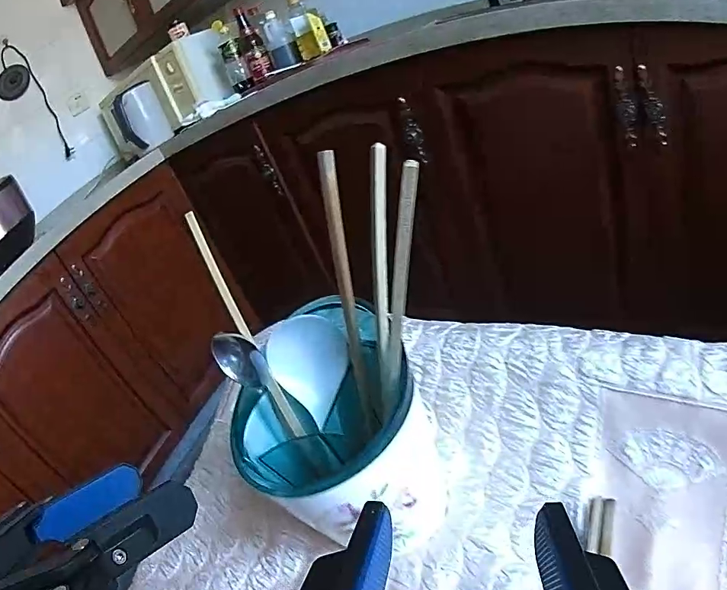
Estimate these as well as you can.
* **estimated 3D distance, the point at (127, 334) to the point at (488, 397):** 1128 mm
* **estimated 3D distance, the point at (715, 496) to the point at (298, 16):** 1401 mm
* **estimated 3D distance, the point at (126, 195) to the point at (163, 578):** 1092 mm
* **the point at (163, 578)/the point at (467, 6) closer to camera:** The point at (163, 578)
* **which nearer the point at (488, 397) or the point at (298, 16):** The point at (488, 397)
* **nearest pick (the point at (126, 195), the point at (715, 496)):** The point at (715, 496)
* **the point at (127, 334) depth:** 1178 mm
